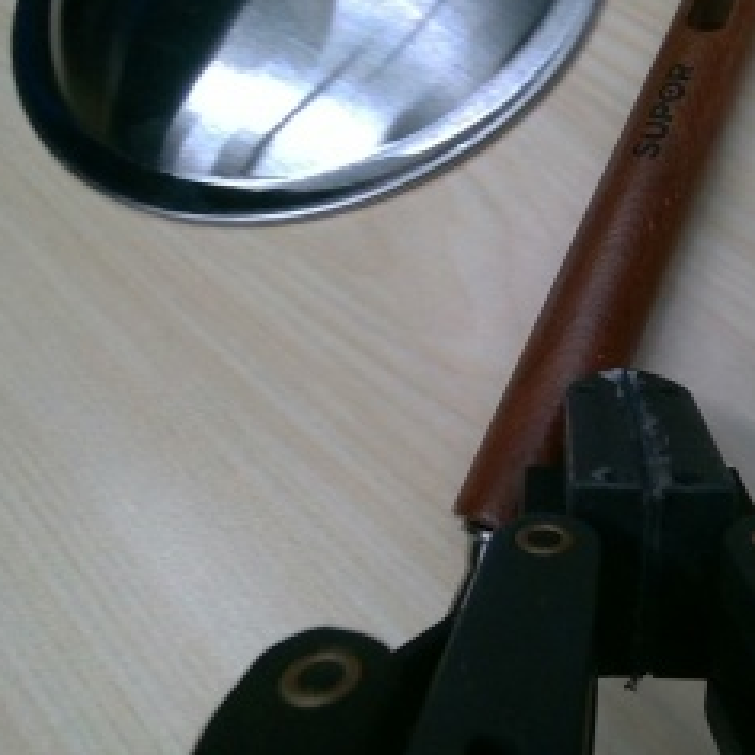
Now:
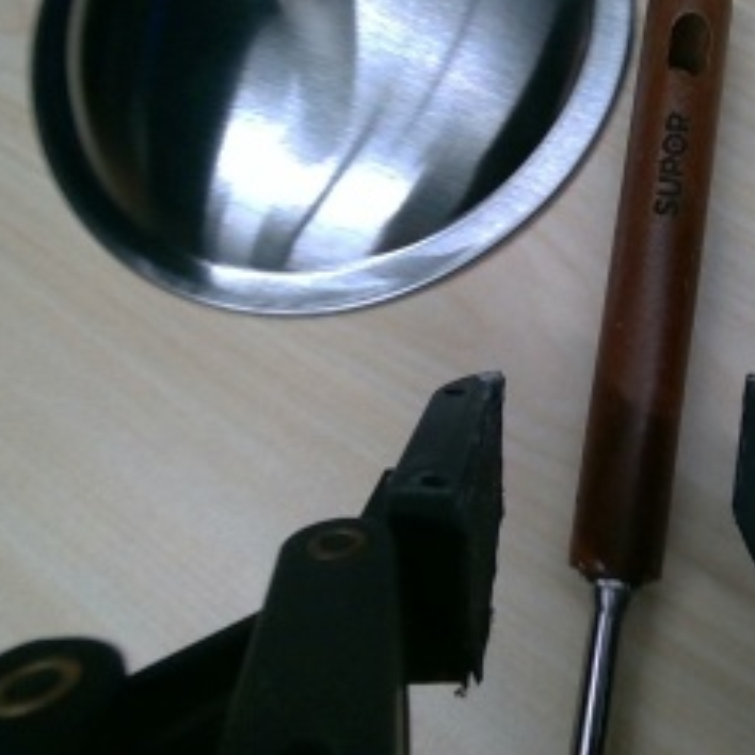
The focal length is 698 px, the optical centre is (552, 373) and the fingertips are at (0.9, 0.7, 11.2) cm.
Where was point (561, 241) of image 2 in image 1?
[488, 183]
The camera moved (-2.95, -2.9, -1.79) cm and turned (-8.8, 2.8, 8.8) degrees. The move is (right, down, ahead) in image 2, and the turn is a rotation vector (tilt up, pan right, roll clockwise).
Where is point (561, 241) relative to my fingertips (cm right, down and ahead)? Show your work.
Same point in image 1: (488, 183)
Lens distortion: small
Without the rotation = (488, 183) rotated by (8.8, -2.8, -8.8) degrees = (410, 76)
Disparity in y = 76 - 241 = -165 px
Pixels from centre = 76 - 373 = -297 px
Depth = (focal length * move down - pixels from centre * move ahead) / disparity = (698 * (-2.9) - (-297) * (-1.79)) / (-165) = (-2024.2 - 531.63) / (-165) = -2555.83 / (-165) = 15.5 cm
Right of the camera = (x - centre x) * depth / focal length = (561 - 552) * 15.5 / 698 = 0.2 cm
Down from the camera = (y - centre y) * depth / focal length = (241 - 373) * 15.5 / 698 = -2.9 cm
Offset = (right, down, depth) - fingertips = (0.2, -2.9, 15.5) - (0.9, 0.7, 11.2) = (-0.7, -3.6, 4.3) cm
If I closed now, would that point be between the fingertips? no
